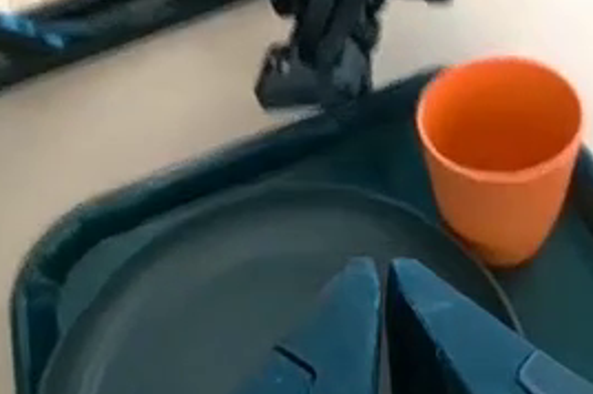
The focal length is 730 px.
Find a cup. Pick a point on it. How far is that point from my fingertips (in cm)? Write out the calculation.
Where the fingertips would meet: pixel (396, 299), depth ≈ 10.9 cm
Cup: pixel (501, 151), depth ≈ 41.6 cm
Ahead = object depth - fingertip depth = 41.6 - 10.9 = 30.7 cm
Right of the fingertips ≈ 9.0 cm
Down from the fingertips ≈ -3.3 cm
Straight-line distance = √(ahead² + right² + down²) = √(30.7² + 9.0² + (-3.3)²) = 32.2 cm
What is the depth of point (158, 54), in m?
0.584
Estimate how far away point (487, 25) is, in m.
0.538
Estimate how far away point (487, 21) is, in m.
0.542
